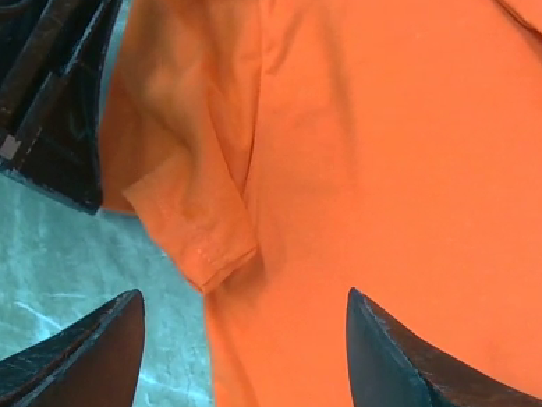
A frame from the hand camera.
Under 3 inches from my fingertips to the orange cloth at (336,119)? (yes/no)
No.
